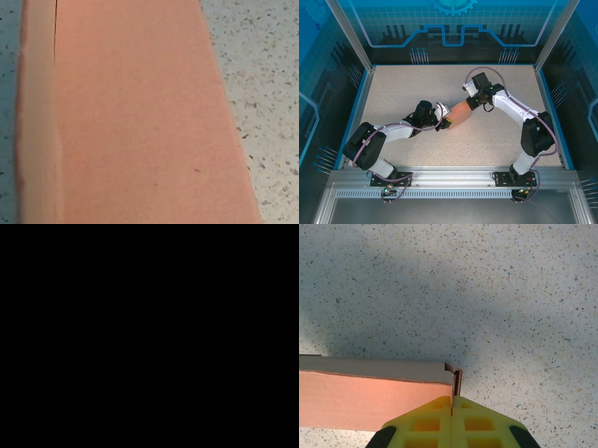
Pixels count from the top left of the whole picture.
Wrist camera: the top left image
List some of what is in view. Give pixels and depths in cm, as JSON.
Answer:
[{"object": "box", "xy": [136, 129], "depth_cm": 8.5}]

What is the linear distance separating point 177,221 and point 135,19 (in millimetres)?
54

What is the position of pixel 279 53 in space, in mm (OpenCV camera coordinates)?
(78, -35, 247)

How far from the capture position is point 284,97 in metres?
0.229

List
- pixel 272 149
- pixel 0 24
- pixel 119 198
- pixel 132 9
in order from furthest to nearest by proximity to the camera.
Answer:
pixel 0 24 > pixel 272 149 > pixel 132 9 > pixel 119 198

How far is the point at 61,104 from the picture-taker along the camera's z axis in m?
0.089

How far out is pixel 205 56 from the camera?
0.321ft

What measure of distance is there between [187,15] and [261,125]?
12.7cm

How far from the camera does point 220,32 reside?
0.840 feet

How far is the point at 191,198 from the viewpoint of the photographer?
76 millimetres

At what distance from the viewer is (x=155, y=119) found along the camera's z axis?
0.087 metres

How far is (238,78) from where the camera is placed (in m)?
0.236

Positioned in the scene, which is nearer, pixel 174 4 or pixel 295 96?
pixel 174 4

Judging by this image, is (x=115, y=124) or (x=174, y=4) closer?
(x=115, y=124)

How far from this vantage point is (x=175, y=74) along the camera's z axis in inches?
3.72

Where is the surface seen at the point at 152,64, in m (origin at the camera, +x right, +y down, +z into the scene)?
(0.001, -0.011, 0.096)

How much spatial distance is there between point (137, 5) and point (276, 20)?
0.178 metres
